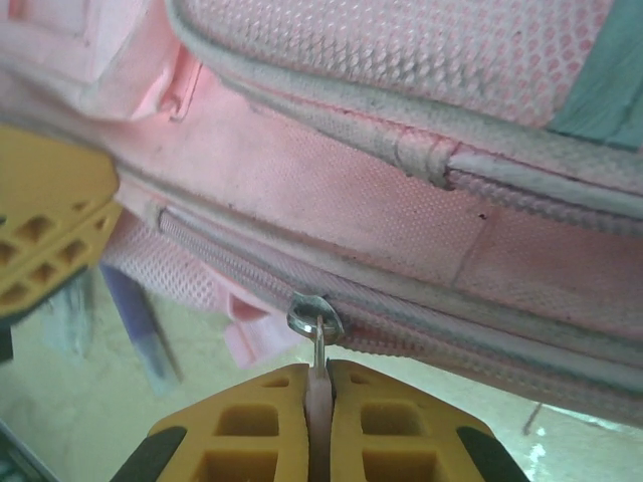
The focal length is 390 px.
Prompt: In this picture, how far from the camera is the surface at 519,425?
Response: 5.8 inches.

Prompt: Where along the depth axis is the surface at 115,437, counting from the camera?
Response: 10.7 inches.

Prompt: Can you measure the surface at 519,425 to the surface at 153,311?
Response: 8.3 inches.

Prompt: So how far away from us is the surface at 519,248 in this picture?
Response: 3.9 inches.

